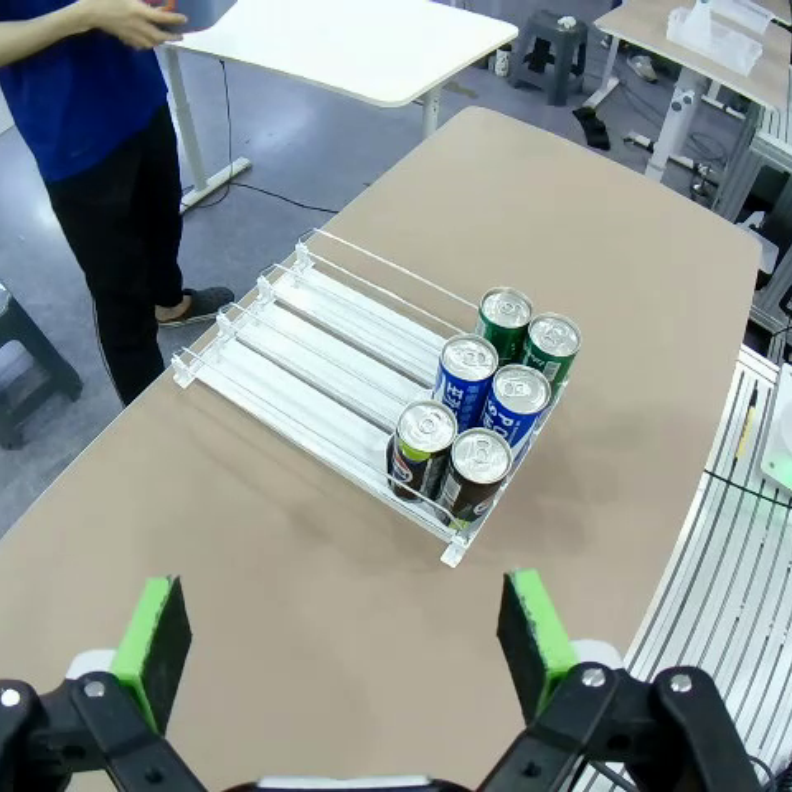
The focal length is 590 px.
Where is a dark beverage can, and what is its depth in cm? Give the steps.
Position in the image: (426, 433)
Endpoints: (390, 440), (448, 459)
Apparent span = sqrt((448 - 390)^2 + (459 - 440)^2) = 61 px
Physical span: about 5.2 cm
Distance from the camera = focal length * physical span / apparent span = 590 * 5.2 / 61 = 50.3 cm
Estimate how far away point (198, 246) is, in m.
2.106
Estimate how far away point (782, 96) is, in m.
1.150
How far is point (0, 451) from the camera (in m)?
1.635
